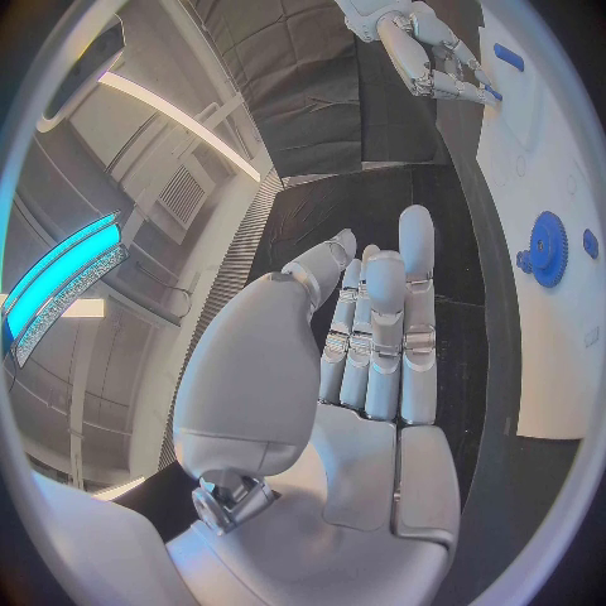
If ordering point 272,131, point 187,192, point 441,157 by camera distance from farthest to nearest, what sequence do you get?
point 187,192, point 272,131, point 441,157

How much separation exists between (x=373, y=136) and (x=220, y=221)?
190.4 centimetres

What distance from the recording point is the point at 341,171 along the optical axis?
1.247 m

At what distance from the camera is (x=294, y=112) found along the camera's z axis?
89.4 cm

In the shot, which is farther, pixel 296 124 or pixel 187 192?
pixel 187 192

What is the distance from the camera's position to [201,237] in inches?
79.59

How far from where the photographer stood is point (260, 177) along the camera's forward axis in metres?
2.034

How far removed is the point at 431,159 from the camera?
0.836m

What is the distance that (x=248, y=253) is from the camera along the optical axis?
5.105 feet

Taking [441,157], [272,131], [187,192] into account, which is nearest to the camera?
[441,157]

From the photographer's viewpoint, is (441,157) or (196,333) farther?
(196,333)

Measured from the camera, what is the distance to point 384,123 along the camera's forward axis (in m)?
0.781

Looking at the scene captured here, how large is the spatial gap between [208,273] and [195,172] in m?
1.255

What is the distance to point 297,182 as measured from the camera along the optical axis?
152.6 centimetres

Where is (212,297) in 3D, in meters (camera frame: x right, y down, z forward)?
(-0.914, -0.056, 1.552)

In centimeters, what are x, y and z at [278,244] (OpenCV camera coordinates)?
(-20.6, -36.8, 127.3)

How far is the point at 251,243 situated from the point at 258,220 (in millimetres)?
255

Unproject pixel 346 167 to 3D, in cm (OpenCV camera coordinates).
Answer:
(33.3, -88.8, 120.0)

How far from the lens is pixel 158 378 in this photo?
4.205 feet

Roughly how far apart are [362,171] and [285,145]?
0.643m

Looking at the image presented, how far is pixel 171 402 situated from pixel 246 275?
1137mm

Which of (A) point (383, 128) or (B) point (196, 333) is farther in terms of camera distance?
(B) point (196, 333)

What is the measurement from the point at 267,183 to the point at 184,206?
1.140 metres
